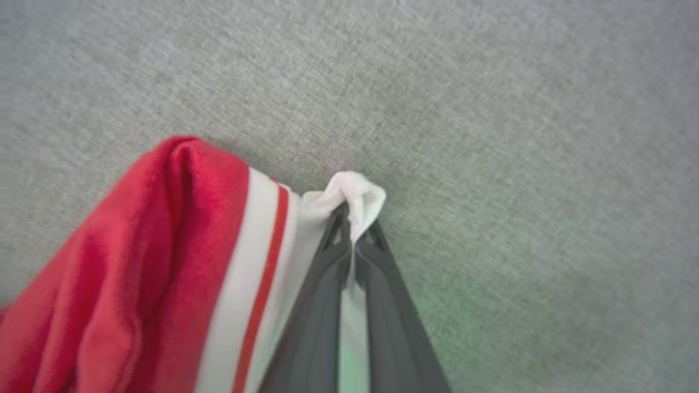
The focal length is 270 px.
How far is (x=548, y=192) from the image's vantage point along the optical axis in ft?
0.309

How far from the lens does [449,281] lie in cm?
9.6

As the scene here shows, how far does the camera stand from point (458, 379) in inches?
4.12

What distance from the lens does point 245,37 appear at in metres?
0.076

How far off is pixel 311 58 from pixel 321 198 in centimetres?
4.2

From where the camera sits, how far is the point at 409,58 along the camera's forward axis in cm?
8.2

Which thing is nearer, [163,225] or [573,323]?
[163,225]

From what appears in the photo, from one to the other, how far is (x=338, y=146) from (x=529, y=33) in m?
0.074

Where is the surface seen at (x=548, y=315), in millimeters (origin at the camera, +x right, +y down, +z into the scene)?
(80, 49, 103)

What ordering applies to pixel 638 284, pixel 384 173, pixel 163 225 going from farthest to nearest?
pixel 638 284, pixel 384 173, pixel 163 225

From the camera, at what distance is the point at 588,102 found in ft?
0.299

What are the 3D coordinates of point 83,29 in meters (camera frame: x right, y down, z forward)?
(-0.076, -0.047, 0.071)

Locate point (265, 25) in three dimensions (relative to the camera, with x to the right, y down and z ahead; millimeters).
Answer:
(-24, -49, 76)

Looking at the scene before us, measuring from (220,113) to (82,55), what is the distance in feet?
0.139

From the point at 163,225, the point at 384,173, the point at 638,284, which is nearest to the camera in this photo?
the point at 163,225

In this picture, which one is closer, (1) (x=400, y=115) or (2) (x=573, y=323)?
(1) (x=400, y=115)

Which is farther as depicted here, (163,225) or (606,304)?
(606,304)

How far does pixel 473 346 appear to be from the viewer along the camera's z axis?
0.336 feet

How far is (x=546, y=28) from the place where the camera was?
8.6 centimetres

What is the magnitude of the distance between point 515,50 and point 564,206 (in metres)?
0.058

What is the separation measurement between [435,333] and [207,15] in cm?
13.0

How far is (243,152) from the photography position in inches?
3.19

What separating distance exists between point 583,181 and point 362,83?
0.290 feet
